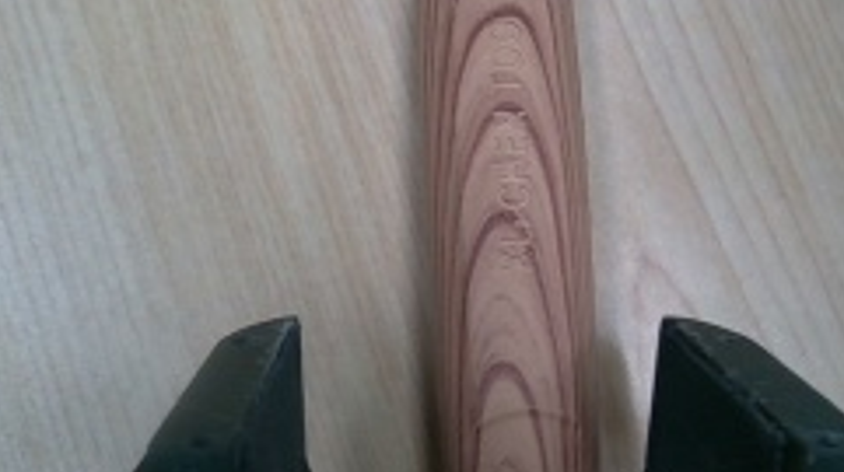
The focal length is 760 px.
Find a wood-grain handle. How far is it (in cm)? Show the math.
Location: (502, 96)
Edges: (434, 243), (585, 235)
Span in pixels = √((585 - 434)² + (243 - 235)²) = 151 px
Physical span ≈ 2.0 cm
Depth = focal length × physical span / span in pixels = 760 × 2.0 / 151 = 10.1 cm
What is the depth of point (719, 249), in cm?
12.0
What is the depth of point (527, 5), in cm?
10.4
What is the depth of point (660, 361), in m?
0.093
